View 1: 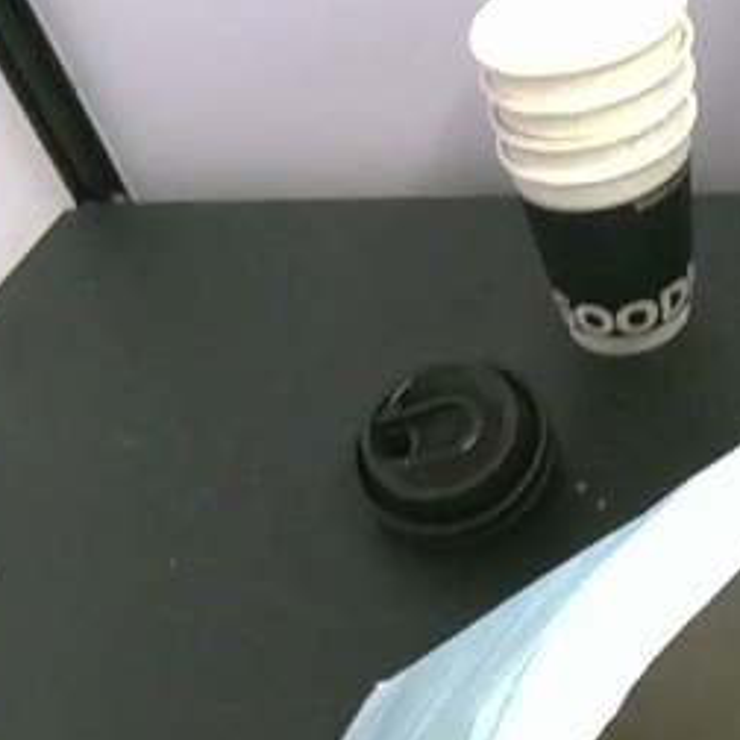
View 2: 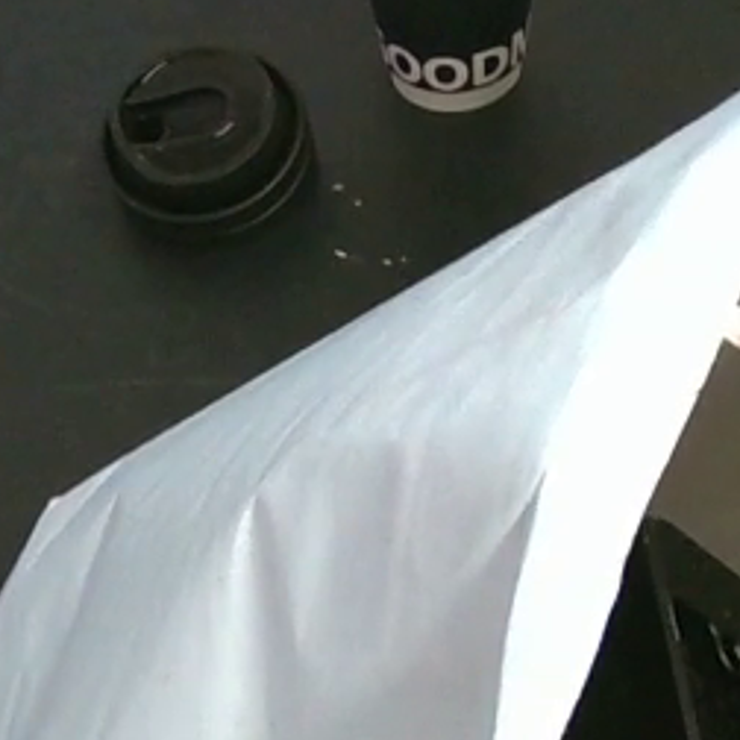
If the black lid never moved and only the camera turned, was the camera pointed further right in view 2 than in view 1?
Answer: yes
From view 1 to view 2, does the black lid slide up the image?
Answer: yes
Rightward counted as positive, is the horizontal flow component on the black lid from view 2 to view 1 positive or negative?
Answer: positive
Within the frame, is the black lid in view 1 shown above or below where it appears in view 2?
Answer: below
